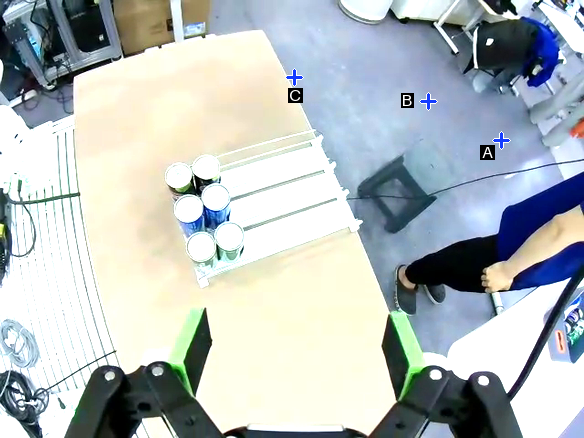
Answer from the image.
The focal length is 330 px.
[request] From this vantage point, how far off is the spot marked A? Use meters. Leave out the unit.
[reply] 2.18
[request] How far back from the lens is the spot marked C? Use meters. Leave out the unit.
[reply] 1.93
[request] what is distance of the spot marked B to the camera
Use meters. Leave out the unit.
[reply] 2.11
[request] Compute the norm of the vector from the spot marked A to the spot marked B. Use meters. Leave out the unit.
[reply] 0.72
